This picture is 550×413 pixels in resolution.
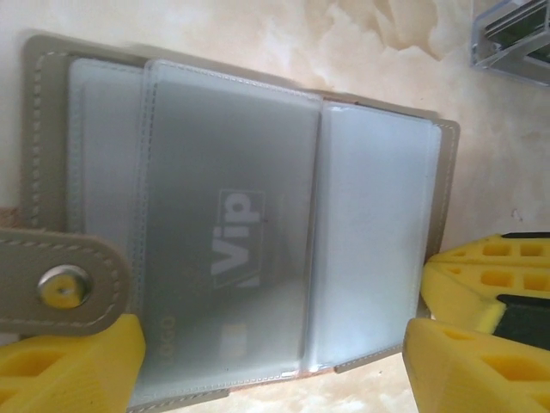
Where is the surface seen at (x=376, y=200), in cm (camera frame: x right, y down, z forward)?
(4.0, -0.3, 12.7)

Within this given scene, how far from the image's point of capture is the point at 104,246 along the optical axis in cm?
6.9

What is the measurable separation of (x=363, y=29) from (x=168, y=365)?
0.137 meters

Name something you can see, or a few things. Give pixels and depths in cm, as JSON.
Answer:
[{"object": "pale card marked Vip", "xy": [234, 249], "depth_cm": 10.2}]

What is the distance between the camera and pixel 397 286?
0.138m

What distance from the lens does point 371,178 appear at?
0.410ft

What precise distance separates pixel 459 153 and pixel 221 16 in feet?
0.420

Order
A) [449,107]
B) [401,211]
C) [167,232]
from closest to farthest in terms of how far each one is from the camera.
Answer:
[167,232] < [401,211] < [449,107]

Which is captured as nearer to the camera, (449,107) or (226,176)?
(226,176)

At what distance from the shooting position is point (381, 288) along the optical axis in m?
0.133

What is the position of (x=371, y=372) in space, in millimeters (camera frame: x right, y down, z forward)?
(45, 71, 147)

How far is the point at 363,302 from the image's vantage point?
0.128m

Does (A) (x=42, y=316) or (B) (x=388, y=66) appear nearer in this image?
(A) (x=42, y=316)

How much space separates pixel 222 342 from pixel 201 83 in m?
0.076

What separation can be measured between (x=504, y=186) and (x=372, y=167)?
0.110 m

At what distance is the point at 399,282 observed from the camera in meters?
0.138

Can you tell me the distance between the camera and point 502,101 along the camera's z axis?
178 mm

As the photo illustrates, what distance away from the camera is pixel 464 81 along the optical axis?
16.2 cm
